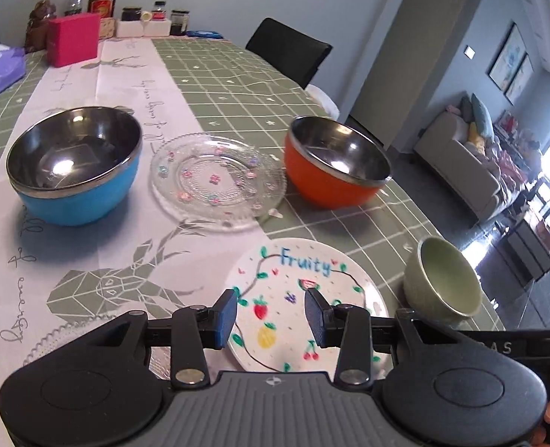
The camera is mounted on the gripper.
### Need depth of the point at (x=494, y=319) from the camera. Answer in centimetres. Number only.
28.8

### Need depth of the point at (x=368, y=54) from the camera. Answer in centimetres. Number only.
129.0

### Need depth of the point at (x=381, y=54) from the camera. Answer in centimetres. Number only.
223.5

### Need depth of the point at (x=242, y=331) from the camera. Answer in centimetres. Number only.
18.8

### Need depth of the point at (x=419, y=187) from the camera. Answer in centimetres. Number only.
216.5

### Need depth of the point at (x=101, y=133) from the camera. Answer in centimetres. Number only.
22.4

